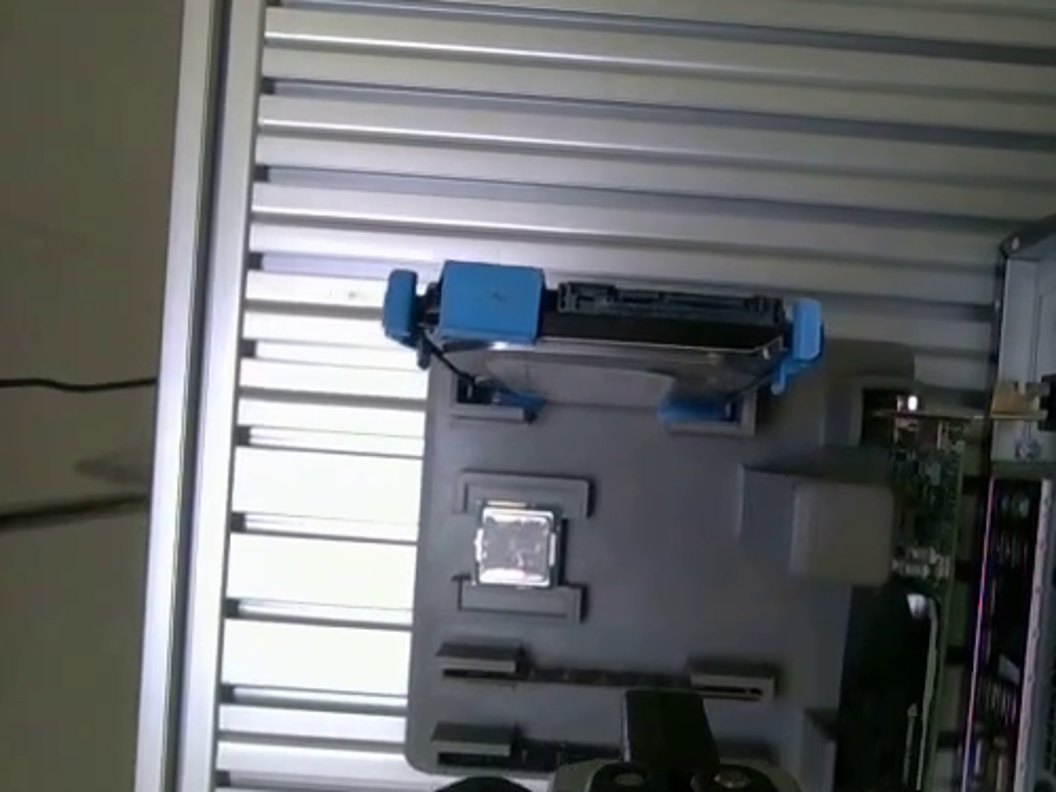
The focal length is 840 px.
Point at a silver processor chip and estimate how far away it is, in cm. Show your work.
Position in the image: (514, 537)
Edges: (476, 545), (556, 545)
Apparent span = 556 − 476 = 80 px
Real span ≈ 3.5 cm
Depth = focal length × real span / apparent span = 840 × 3.5 / 80 = 36.8 cm
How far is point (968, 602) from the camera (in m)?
0.382
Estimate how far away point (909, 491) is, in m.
0.327
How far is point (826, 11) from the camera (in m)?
0.376
